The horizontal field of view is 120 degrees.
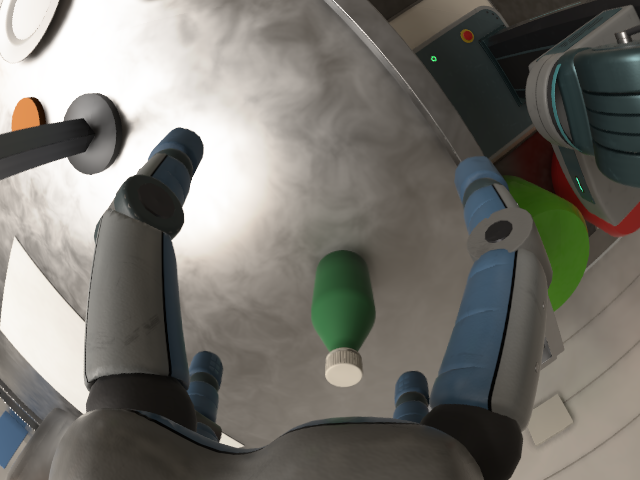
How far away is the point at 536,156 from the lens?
1.119 m

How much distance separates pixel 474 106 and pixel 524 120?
8.18 inches

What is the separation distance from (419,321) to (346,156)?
26.5 centimetres

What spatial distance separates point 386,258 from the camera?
0.394m

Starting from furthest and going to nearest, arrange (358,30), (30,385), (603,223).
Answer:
(603,223) → (30,385) → (358,30)

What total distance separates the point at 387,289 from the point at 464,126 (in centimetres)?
23.6

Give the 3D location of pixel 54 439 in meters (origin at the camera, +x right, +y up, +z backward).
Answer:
(-0.897, -0.674, -0.594)

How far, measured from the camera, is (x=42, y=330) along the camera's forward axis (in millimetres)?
526

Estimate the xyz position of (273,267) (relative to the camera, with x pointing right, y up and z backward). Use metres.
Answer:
(-0.063, -0.037, -0.409)

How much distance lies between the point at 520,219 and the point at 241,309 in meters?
0.424

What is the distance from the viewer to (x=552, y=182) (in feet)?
3.769

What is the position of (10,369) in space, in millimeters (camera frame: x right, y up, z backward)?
(-1226, -513, -685)

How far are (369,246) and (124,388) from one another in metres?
0.362

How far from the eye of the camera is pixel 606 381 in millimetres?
847

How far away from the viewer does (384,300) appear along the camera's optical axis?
16.58 inches

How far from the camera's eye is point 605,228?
0.875 metres

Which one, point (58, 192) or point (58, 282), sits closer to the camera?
point (58, 192)

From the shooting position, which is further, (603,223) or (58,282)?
(603,223)

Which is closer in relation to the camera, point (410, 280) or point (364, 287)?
point (364, 287)

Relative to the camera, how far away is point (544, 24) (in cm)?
45.1

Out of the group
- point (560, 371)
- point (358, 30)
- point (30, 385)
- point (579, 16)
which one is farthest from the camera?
point (560, 371)

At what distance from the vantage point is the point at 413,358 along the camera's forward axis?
46.6 cm

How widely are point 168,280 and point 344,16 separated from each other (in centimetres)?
32.2
